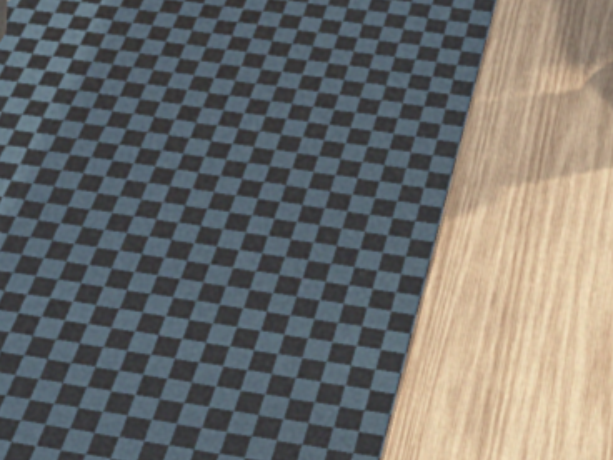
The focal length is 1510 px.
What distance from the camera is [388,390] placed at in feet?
4.717

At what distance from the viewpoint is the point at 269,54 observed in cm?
176.2

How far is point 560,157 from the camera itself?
0.780 metres

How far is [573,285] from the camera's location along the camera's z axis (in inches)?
28.48
